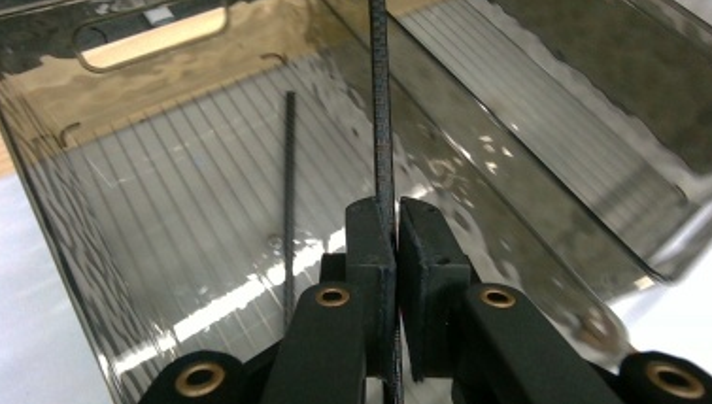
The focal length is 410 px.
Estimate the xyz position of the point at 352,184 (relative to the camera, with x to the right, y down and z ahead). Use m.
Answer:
(-0.002, -0.011, 0.250)

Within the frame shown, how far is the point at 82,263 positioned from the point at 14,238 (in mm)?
94

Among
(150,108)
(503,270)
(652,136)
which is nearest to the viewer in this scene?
(503,270)

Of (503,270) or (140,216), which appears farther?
(140,216)

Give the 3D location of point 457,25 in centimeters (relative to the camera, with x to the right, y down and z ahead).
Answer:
(8.3, -14.5, 33.6)

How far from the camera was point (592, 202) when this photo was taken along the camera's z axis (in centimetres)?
27.0

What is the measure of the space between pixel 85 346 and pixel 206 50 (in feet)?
0.587

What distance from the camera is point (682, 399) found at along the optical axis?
53 mm

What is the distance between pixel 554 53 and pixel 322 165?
0.214 meters

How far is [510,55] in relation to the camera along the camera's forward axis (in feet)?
1.073

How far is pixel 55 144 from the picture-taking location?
227 mm

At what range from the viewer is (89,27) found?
0.206 meters

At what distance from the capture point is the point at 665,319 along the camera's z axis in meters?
0.239

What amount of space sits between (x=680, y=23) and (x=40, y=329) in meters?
0.396

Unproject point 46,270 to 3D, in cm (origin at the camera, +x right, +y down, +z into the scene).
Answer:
(-15.6, 3.5, 20.3)

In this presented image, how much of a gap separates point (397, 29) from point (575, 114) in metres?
0.172

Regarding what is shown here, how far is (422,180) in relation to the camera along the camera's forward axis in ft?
0.729

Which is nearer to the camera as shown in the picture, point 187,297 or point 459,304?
point 459,304

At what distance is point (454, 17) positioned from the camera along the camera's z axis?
1.118 ft

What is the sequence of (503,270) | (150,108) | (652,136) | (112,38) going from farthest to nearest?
(652,136)
(150,108)
(112,38)
(503,270)

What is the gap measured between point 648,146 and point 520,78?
104 mm

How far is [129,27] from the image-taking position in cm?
21.8

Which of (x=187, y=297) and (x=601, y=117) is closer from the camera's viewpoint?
(x=187, y=297)
